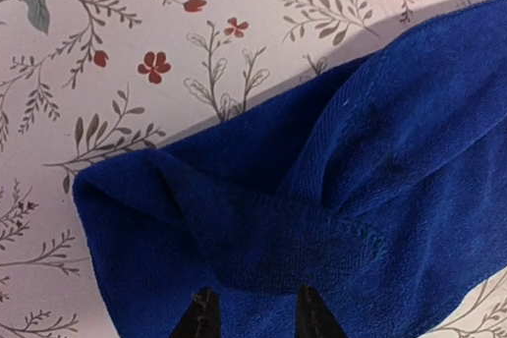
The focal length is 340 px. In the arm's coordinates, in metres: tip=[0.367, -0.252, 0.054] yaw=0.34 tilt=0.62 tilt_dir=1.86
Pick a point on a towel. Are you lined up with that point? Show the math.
Towel: pixel (388, 183)
Spot straight below the gripper: (255, 274)
Offset right in the image ~ 0.060 m
Offset up in the image ~ 0.036 m
Image right, in the arm's axes = (cos(yaw), sin(yaw)) = (cos(0.34), sin(0.34)) = (0.943, 0.333)
Image up, in the arm's axes = (-sin(yaw), cos(yaw)) = (-0.333, 0.943)
Move = offset right * image right + offset up * image up = 0.060 * (0.943, 0.333) + 0.036 * (-0.333, 0.943) = (0.045, 0.054) m
Target = tip + move = (0.367, -0.252) + (0.045, 0.054) = (0.412, -0.198) m
Distance to move = sqrt(0.045**2 + 0.054**2) = 0.070 m
Lined up (within 0.02 m)? 0.070 >= 0.02, so no
